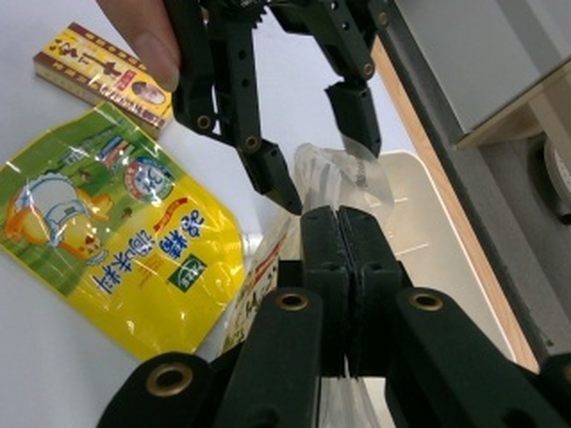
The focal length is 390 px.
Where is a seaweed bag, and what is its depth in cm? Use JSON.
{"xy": [91, 209], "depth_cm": 30.7}
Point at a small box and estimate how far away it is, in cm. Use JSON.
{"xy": [82, 63], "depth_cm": 35.1}
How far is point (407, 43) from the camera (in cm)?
164.2
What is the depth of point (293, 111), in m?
0.468
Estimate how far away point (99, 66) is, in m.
0.356
